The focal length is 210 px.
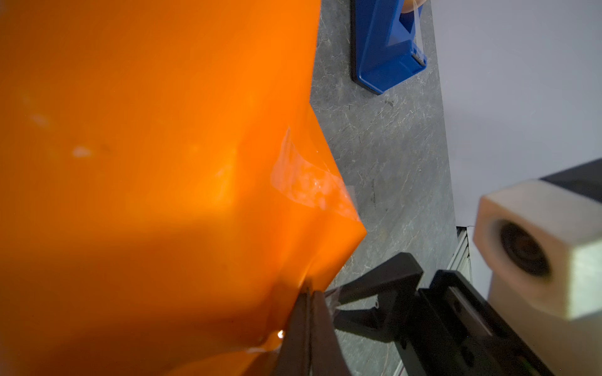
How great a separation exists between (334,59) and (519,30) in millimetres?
456

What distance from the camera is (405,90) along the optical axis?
1.165ft

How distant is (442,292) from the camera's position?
0.456ft

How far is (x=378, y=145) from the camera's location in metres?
0.294

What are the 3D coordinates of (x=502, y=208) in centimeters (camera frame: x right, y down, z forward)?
(7.1, 0.8, 7.6)

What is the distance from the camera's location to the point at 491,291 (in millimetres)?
116

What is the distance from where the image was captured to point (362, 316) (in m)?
0.155

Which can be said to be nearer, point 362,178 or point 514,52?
point 362,178

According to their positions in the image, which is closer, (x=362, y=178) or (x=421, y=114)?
(x=362, y=178)

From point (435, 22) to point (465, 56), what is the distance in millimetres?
98

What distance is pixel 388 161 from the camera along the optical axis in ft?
1.016

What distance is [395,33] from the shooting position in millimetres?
224

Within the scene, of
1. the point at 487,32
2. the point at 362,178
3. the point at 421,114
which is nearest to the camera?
the point at 362,178

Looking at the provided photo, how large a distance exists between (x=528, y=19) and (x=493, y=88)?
0.385 feet

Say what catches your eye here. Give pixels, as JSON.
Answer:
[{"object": "paper", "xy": [146, 163]}]

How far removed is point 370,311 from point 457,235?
52.7cm

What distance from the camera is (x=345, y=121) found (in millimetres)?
245

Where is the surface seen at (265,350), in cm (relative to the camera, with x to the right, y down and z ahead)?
(-1.7, 6.6, 9.1)
